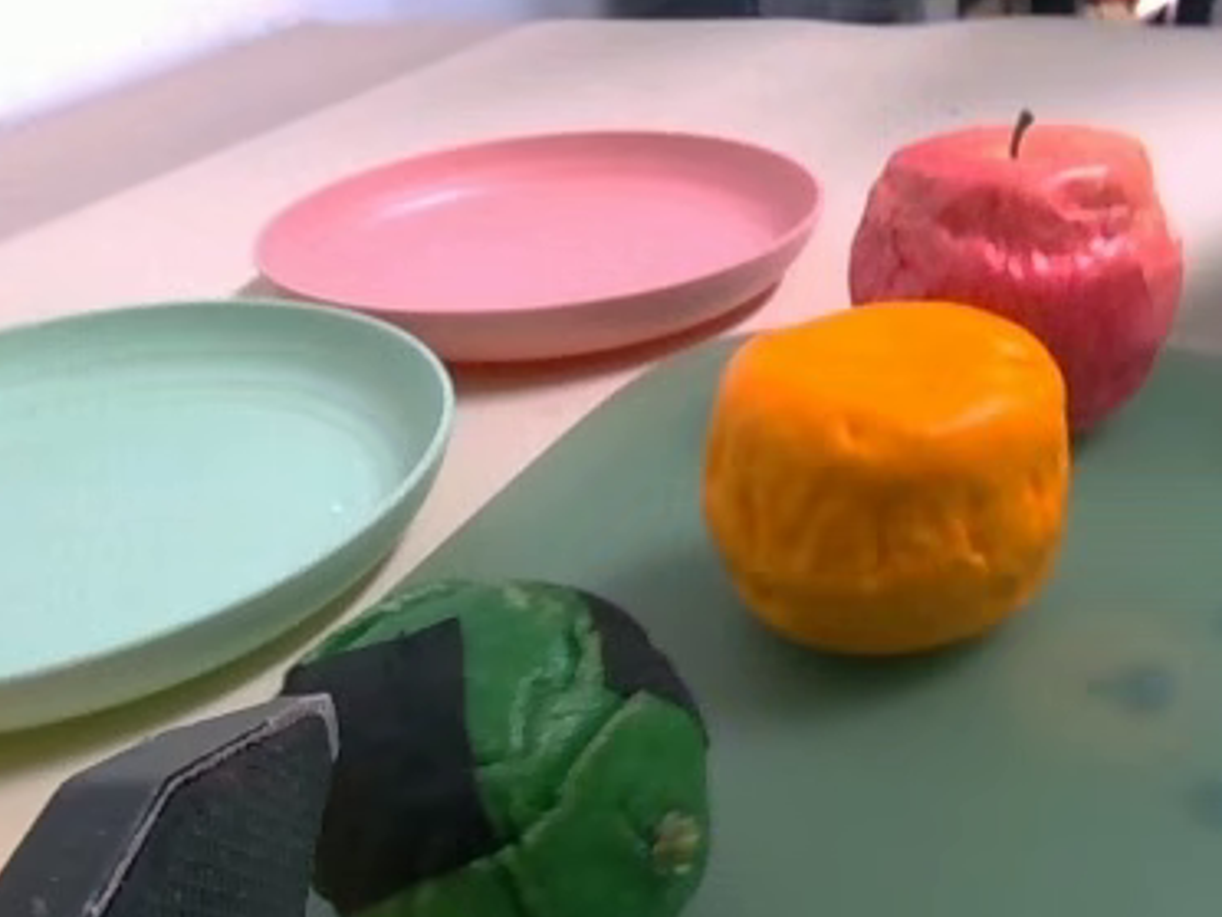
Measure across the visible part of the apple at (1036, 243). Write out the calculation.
Real size ≈ 7.5 cm
Endpoints: (888, 158), (1173, 322)
Apparent size = √((1173 - 888)² + (322 - 158)²) = 329 px
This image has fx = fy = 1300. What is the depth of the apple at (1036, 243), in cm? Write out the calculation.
Distance = focal length · real size / apparent size = 1300 · 7.5 / 329 = 29.6 cm
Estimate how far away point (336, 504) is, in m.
0.316
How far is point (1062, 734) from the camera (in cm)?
23.1
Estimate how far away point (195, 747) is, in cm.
8.1
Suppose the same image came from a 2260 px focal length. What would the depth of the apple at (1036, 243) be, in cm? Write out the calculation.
Distance = focal length · real size / apparent size = 2260 · 7.5 / 329 = 51.5 cm
